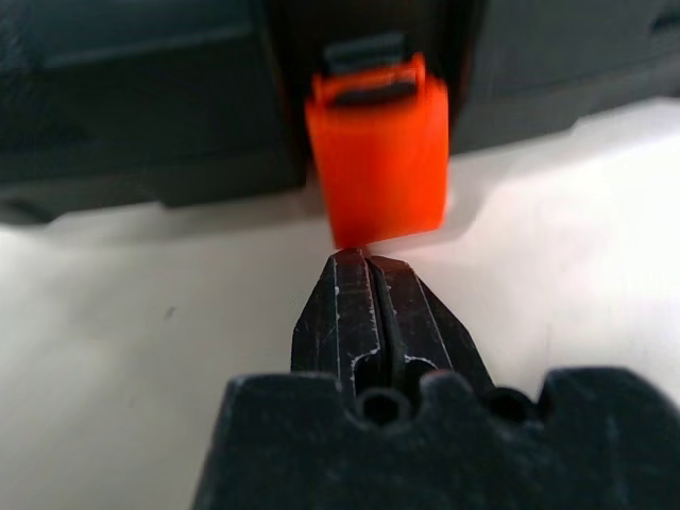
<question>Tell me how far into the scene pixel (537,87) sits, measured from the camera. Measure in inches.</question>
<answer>In camera coordinates, pixel (537,87) has a depth of 3.4 inches.</answer>
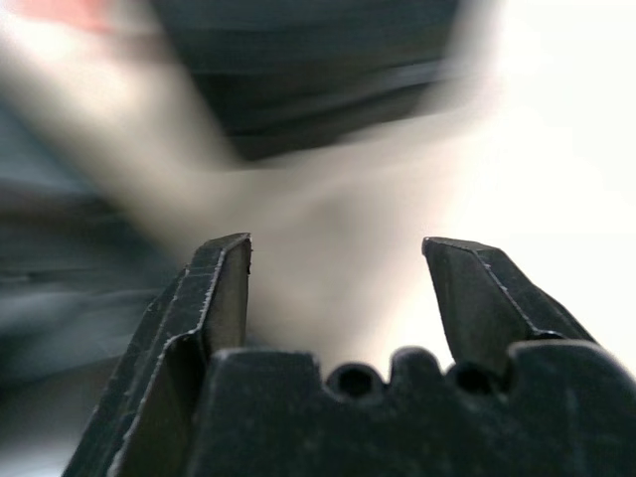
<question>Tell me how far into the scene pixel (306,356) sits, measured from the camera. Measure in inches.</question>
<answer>In camera coordinates, pixel (306,356) has a depth of 2.4 inches.</answer>
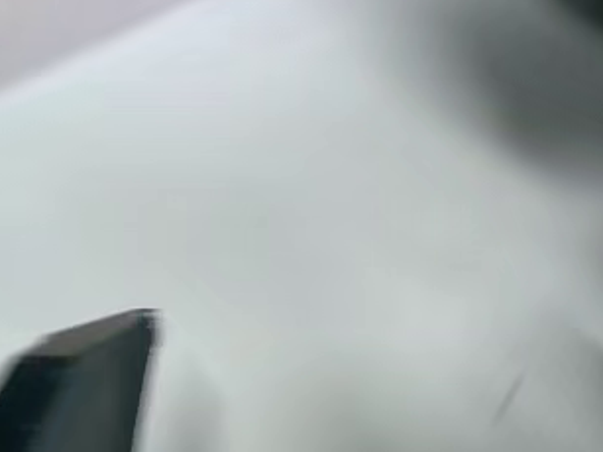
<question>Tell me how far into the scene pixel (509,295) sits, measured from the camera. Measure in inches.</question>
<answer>In camera coordinates, pixel (509,295) has a depth of 5.2 inches.</answer>
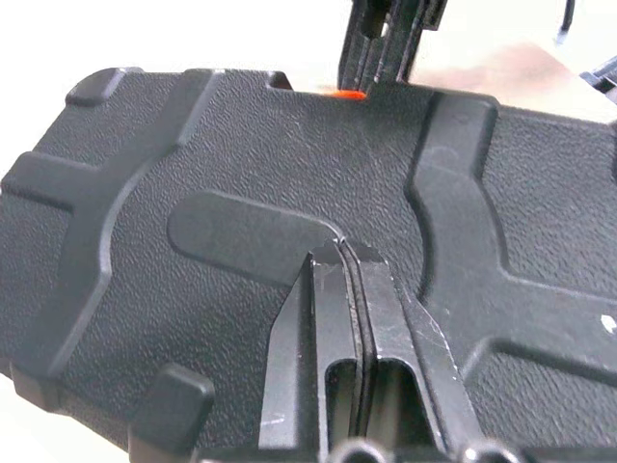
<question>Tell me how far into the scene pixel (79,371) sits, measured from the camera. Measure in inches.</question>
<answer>In camera coordinates, pixel (79,371) has a depth of 5.3 inches.</answer>
